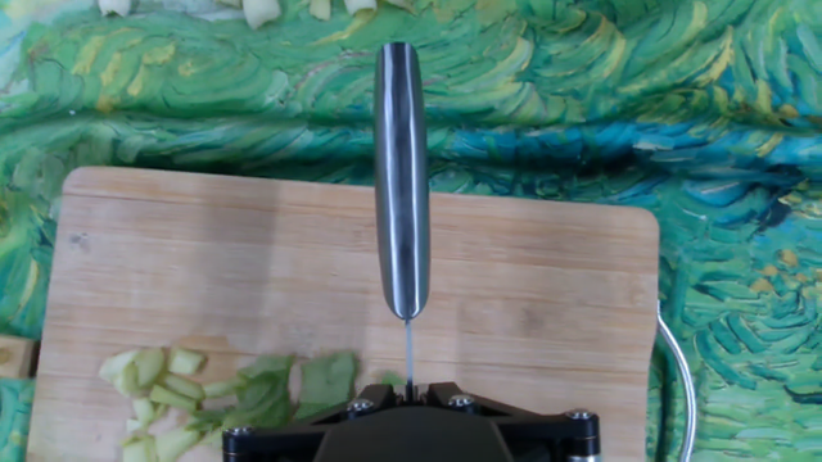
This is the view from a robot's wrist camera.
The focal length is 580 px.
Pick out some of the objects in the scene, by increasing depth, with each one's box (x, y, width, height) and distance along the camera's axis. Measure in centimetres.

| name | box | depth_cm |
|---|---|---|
| chopped green vegetable piece | [200, 429, 23, 20] | 31.1 |
| chopped green vegetable piece | [294, 403, 40, 17] | 31.3 |
| chopped green vegetable piece | [132, 398, 23, 29] | 31.3 |
| chopped green vegetable piece | [149, 385, 49, 27] | 31.4 |
| chopped green vegetable piece | [112, 362, 28, 36] | 31.4 |
| chopped green vegetable piece | [163, 373, 43, 27] | 31.4 |
| chopped green vegetable piece | [203, 376, 44, 22] | 31.5 |
| chopped green vegetable piece | [99, 350, 41, 34] | 31.5 |
| chopped green vegetable piece | [134, 348, 32, 40] | 31.7 |
| chopped green vegetable piece | [299, 352, 58, 55] | 31.7 |
| chopped green vegetable piece | [168, 346, 38, 29] | 31.8 |
| chopped green vegetable piece | [238, 355, 56, 24] | 31.9 |
| chopped green vegetable piece | [380, 371, 27, 15] | 32.2 |
| wooden cutting board | [28, 168, 631, 294] | 33.1 |

